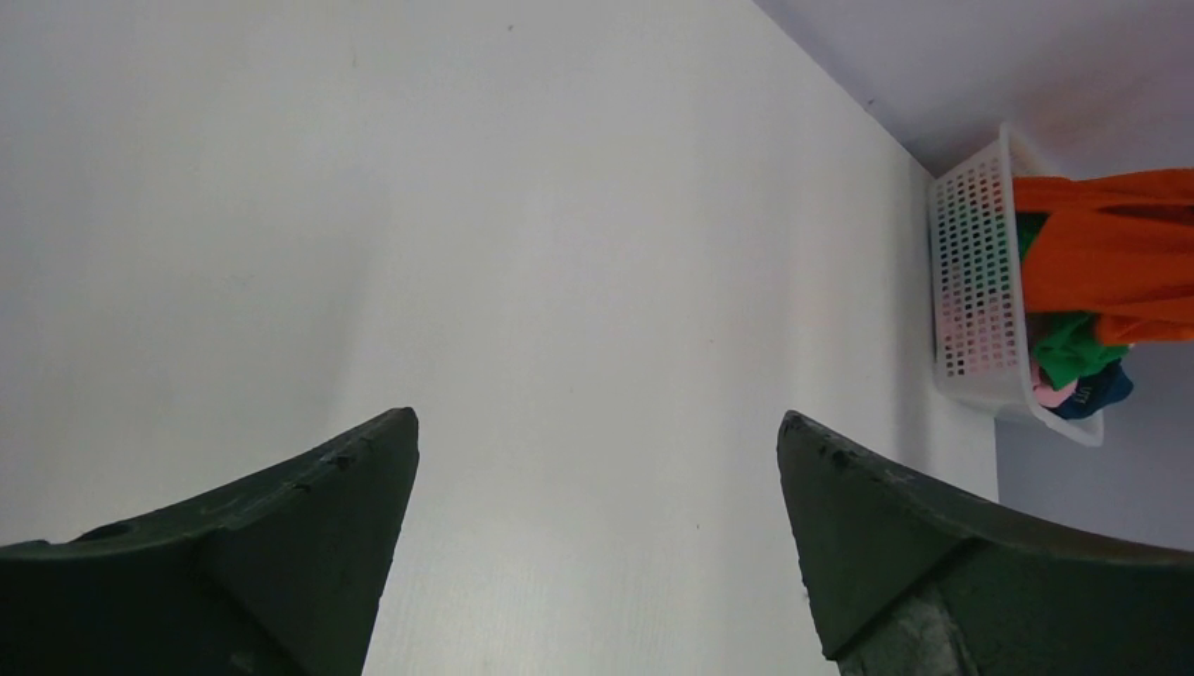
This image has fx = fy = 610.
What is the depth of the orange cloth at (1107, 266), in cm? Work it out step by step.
Actual span ≈ 17.2 cm
Endpoints: (1103, 179), (1112, 345)
Span in pixels = √((1112 − 1103)² + (345 − 179)²) = 166 px
Depth = focal length × actual span ÷ span in pixels = 610 × 17.2 ÷ 166 = 63.2 cm
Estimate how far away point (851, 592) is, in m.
0.103
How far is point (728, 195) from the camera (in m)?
0.512
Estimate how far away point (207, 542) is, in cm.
7.2
